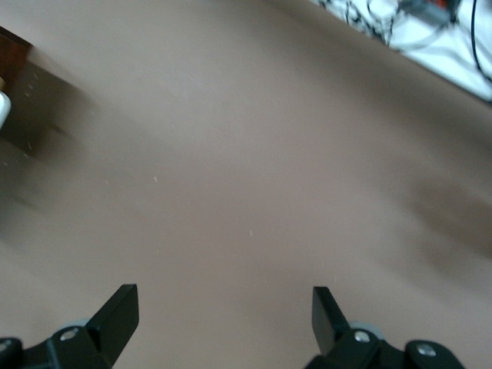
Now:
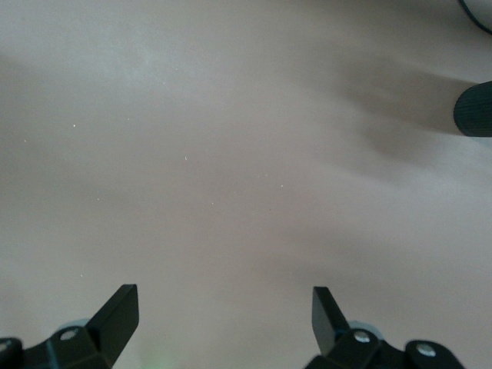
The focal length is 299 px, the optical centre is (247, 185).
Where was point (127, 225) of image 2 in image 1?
[178, 281]
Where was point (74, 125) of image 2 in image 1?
[156, 177]
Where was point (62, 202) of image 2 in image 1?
[123, 244]
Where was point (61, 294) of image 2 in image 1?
hidden
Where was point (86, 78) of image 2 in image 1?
[180, 139]
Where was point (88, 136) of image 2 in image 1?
[166, 190]
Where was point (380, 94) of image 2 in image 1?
[445, 215]
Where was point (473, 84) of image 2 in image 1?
out of view
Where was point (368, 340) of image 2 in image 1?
on the gripper
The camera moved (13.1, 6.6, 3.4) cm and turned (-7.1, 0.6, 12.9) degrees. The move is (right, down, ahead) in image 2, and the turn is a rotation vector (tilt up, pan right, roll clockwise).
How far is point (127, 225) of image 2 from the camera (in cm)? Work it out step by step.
Match in image 1: (178, 281)
Lens distortion: small
Corrected for the turn = (178, 281) rotated by (7.1, -0.6, -12.9) degrees = (196, 255)
Disparity in x = 196 - 127 = 69 px
Pixels from centre = 196 - 247 = -51 px
Depth = (focal length * move right - pixels from centre * move ahead) / disparity = (299 * 13.1 - (-51) * 3.4) / 69 = (3916.9 - (-173.4)) / 69 = 4090.3 / 69 = 59.3 cm
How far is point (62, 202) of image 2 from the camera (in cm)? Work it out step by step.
Match in image 1: (123, 244)
Lens distortion: small
Corrected for the turn = (123, 244) rotated by (7.1, -0.6, -12.9) degrees = (134, 233)
Disparity in x = 134 - 62 = 72 px
Pixels from centre = 134 - 247 = -113 px
Depth = (focal length * move right - pixels from centre * move ahead) / disparity = (299 * 13.1 - (-113) * 3.4) / 72 = (3916.9 - (-384.2)) / 72 = 4301.1 / 72 = 59.7 cm
